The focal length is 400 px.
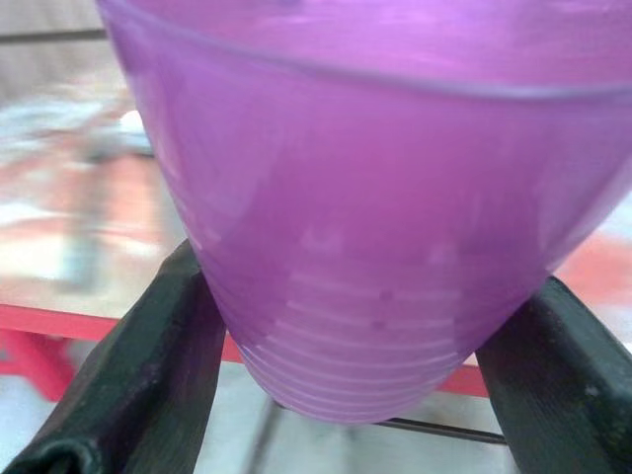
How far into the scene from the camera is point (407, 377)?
0.072 metres

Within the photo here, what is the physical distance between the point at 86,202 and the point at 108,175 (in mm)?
37

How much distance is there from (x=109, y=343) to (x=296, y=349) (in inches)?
1.11

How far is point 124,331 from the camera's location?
60 millimetres

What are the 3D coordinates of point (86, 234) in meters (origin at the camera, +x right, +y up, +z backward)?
(-0.122, -0.001, -0.213)

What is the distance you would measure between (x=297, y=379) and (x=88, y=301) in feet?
0.456

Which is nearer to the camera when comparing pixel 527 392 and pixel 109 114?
pixel 527 392

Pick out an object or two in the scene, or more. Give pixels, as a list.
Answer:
- purple cup [375,227]

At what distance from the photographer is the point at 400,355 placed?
0.210 ft

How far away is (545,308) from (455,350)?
1.6 centimetres

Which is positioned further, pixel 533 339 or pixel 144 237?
pixel 144 237

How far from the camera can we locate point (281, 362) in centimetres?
7.2

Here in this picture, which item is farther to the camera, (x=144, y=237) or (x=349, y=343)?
(x=144, y=237)

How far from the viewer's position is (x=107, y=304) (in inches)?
6.82

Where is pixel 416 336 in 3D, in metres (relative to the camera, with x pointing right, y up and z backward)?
(0.015, -0.016, -0.061)

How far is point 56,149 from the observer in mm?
311

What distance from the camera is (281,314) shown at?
60mm

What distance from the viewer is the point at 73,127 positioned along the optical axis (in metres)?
0.353
